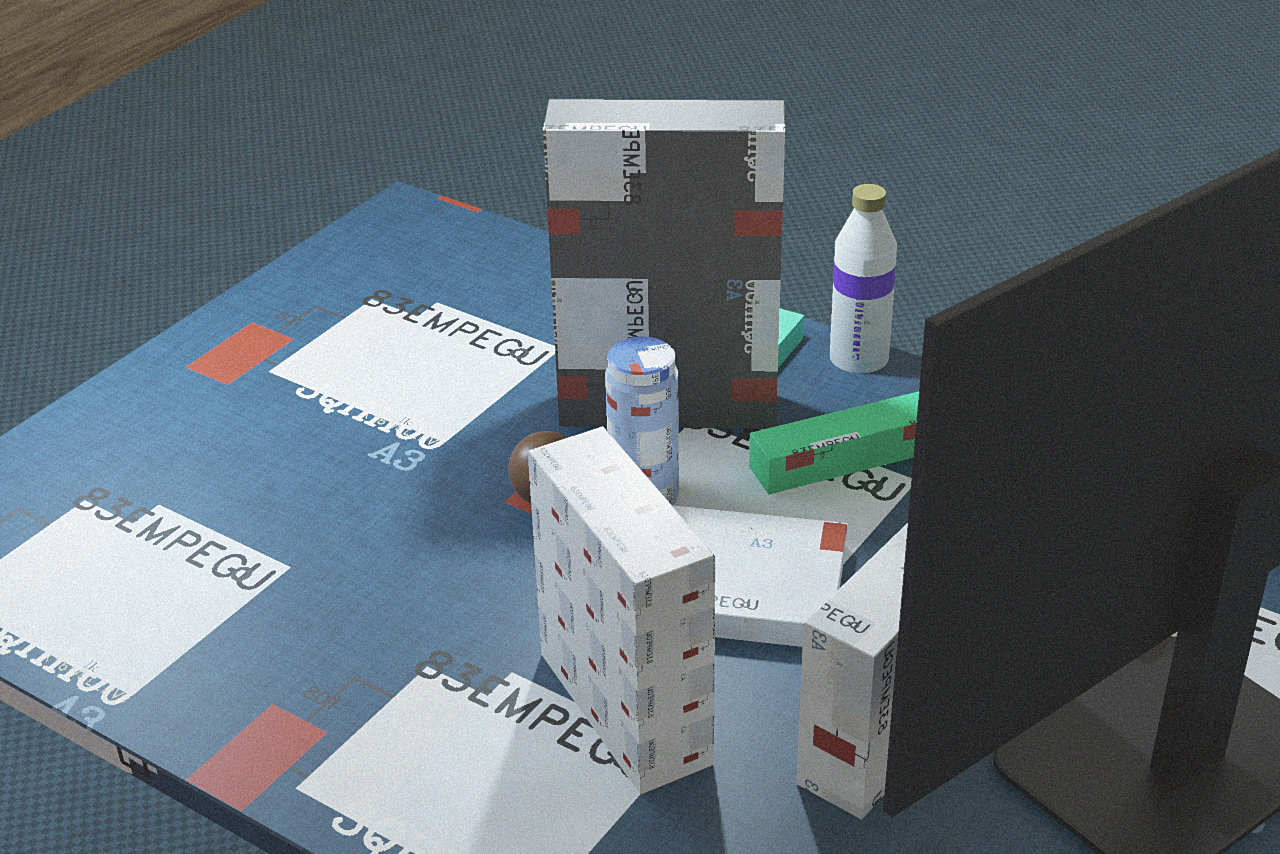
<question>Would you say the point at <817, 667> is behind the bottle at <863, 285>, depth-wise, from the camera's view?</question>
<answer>No</answer>
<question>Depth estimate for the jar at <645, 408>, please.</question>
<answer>1.56 m</answer>
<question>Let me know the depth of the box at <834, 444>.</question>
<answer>1.65 m</answer>
